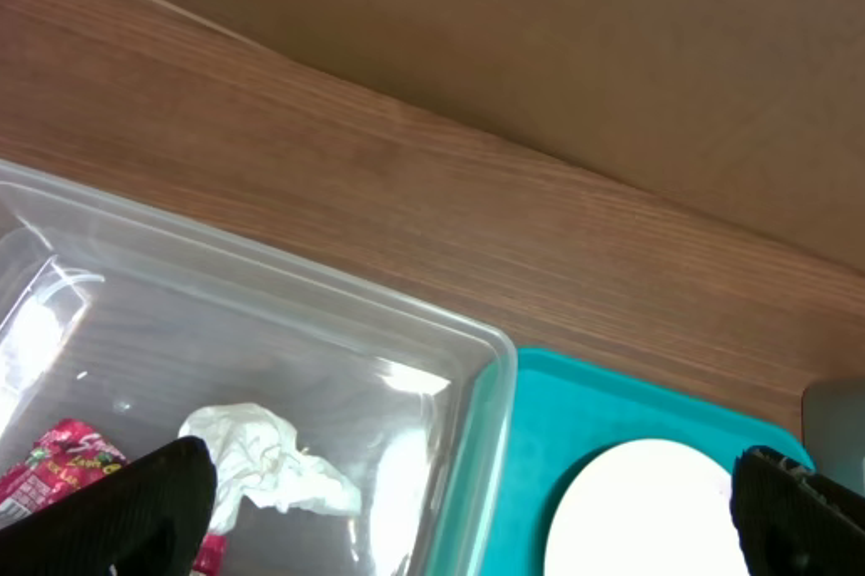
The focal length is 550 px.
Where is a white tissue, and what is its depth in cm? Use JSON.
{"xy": [267, 473], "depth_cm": 31.3}
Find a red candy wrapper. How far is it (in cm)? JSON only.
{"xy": [74, 457], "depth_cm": 30.4}
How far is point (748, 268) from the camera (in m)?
0.536
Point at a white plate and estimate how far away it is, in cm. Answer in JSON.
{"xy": [644, 514], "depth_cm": 41.1}
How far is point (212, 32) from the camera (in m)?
0.470
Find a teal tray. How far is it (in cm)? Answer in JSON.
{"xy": [584, 409], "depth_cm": 43.0}
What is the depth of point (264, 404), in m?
0.366
